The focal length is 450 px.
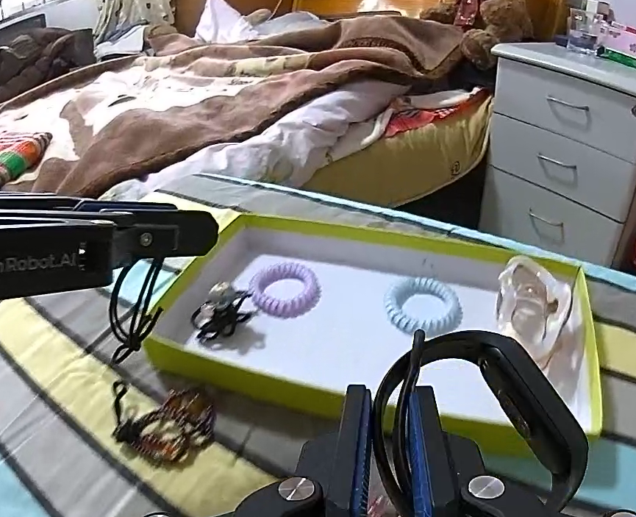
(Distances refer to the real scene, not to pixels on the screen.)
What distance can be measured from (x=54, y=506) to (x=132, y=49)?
251.8cm

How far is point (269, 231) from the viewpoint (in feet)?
1.24

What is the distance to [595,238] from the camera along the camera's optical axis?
880 mm

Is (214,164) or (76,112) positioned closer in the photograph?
(214,164)

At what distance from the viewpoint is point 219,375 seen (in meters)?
0.26

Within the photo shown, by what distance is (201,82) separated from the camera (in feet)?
4.05

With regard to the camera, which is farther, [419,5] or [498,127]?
[419,5]

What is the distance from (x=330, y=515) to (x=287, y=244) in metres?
0.31

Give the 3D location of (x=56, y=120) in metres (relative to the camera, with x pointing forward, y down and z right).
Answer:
(1.010, -0.365, -0.696)

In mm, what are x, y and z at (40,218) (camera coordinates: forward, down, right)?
(117, -13, -83)

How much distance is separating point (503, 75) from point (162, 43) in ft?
5.38

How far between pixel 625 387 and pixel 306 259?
260 millimetres

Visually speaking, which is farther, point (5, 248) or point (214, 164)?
point (214, 164)

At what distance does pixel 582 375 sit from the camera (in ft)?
0.77

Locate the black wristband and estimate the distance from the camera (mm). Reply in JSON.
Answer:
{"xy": [529, 382], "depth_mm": 112}

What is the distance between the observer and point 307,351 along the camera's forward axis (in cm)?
28.8

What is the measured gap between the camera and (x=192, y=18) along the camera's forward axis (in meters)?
2.23

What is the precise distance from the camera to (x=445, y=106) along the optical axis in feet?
3.31
